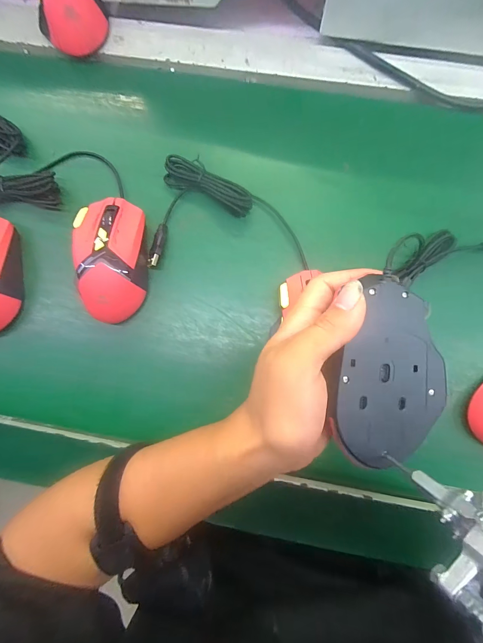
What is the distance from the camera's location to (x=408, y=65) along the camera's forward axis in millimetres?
313

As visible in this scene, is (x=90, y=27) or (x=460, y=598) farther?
(x=90, y=27)

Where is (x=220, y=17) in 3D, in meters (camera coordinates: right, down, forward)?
(-0.025, -0.354, 0.340)

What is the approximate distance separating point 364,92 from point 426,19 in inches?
2.91

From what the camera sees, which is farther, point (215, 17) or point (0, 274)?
point (215, 17)

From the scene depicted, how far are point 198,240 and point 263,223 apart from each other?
7.1cm

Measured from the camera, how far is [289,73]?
32.9 centimetres

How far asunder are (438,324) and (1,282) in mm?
440

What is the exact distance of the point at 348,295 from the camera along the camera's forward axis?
0.549 ft

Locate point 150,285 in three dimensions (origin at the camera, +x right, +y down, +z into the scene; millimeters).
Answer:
(-95, -38, 303)

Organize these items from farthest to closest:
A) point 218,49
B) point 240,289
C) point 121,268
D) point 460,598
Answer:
point 218,49 → point 240,289 → point 121,268 → point 460,598

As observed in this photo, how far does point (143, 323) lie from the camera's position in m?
0.305

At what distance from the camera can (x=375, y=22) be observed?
0.981ft

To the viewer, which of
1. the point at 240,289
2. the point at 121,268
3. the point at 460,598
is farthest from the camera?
the point at 240,289

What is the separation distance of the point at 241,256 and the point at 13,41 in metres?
0.399

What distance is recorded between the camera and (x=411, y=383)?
0.593 ft

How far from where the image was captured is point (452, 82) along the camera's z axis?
0.309 metres

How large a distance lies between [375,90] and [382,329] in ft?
0.984

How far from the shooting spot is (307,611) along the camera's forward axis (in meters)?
0.275

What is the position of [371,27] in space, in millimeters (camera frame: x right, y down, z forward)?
(134, -305, 302)

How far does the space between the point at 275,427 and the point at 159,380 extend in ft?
0.595

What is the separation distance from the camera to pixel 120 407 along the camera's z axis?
0.314 metres
